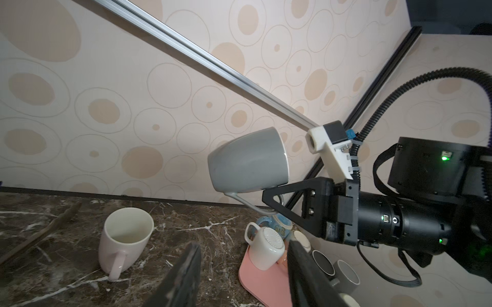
1. What's the forward offset of the grey ceramic mug located at x=247, y=162 from the fingertips along the tool axis (mm)? Tell me briefly.
Estimated 128 mm.
2. Need the left-right offset of the grey ceramic mug located at x=247, y=162 wrt the fingertips. Use mm. Tell me briefly.
Looks like 7 mm right.
